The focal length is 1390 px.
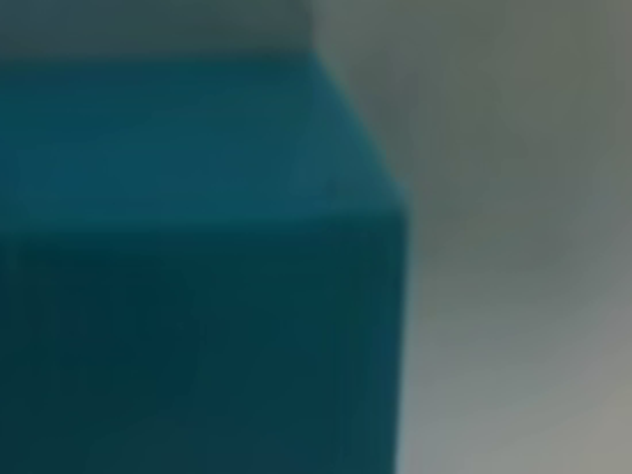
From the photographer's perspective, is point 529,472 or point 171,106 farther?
point 529,472

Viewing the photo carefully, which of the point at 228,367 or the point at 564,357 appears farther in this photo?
the point at 564,357

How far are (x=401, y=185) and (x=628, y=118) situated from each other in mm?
24

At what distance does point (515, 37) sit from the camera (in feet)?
0.474

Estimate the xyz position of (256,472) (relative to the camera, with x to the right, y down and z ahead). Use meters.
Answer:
(-0.005, 0.020, 0.122)

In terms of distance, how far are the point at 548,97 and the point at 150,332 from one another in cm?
5.5

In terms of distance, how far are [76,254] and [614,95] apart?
0.213 feet

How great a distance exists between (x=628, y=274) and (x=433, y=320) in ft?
0.071

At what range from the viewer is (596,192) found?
15.4cm

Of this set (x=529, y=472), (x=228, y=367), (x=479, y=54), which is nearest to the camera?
(x=228, y=367)

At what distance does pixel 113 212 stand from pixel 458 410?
0.208ft

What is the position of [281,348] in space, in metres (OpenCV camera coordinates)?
(-0.003, 0.009, 0.117)

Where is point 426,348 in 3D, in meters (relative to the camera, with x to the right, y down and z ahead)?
(0.012, 0.012, 0.160)

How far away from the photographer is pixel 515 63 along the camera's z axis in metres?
0.146

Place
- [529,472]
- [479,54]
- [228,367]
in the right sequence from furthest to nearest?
1. [529,472]
2. [479,54]
3. [228,367]

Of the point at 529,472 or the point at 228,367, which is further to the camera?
the point at 529,472

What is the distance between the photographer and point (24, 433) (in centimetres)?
11.6

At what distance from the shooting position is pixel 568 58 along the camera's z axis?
0.147 m

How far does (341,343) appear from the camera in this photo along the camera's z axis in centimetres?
11.9

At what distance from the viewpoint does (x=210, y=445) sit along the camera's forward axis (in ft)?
0.392

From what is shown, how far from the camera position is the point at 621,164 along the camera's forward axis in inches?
6.02

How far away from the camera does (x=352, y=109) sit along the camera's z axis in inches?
5.70
